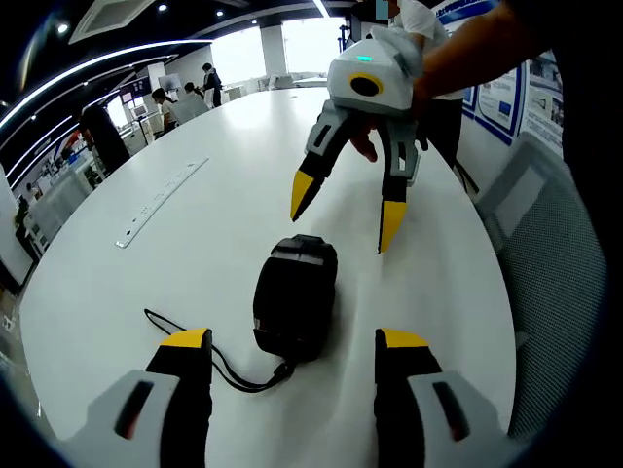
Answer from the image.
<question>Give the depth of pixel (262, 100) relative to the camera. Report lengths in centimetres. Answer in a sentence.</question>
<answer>The camera is separated from pixel (262, 100) by 108.0 centimetres.</answer>
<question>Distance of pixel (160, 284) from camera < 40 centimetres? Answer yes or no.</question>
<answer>Yes.</answer>
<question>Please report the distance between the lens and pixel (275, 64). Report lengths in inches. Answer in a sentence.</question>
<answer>Relative to the camera, pixel (275, 64) sits at a depth of 152.2 inches.</answer>
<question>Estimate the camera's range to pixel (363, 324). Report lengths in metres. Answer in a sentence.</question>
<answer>Pixel (363, 324) lies at roughly 0.168 metres from the camera.</answer>
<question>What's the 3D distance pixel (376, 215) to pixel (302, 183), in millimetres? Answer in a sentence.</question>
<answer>The distance separating pixel (376, 215) and pixel (302, 183) is roughly 120 millimetres.</answer>
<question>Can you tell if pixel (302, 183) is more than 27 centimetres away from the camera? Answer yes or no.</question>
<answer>No.</answer>
